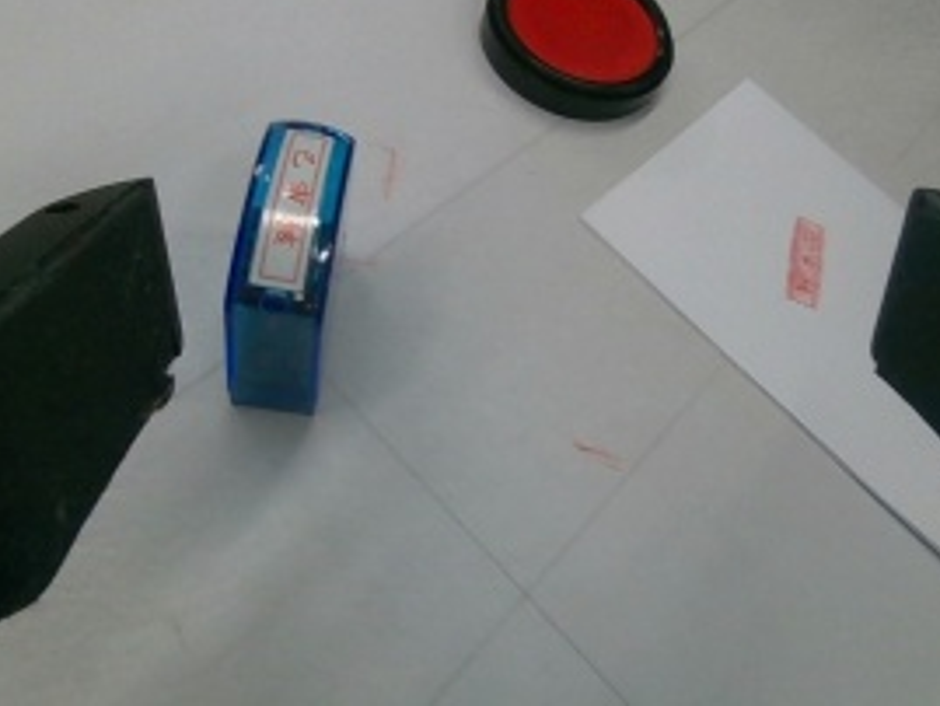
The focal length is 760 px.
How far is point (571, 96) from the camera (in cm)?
24.9
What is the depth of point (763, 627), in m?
0.189
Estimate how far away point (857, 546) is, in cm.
20.6
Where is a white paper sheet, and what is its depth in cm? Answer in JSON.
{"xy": [746, 186], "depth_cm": 26.1}
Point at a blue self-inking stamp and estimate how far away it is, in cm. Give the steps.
Position in the image: (302, 169)
Edge pixels: (234, 257), (331, 272)
Span in pixels = √((331 − 234)² + (272 − 257)²) = 98 px
Physical span ≈ 1.9 cm
Depth = focal length × physical span / span in pixels = 760 × 1.9 / 98 = 14.7 cm
